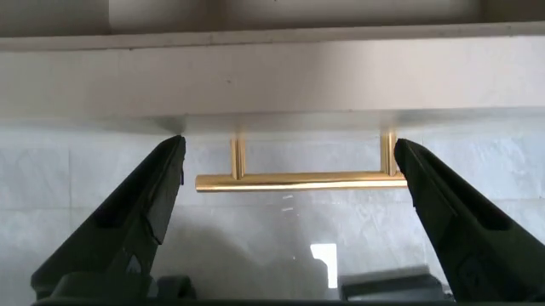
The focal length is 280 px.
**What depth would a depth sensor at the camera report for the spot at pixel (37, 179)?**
0.580 metres.

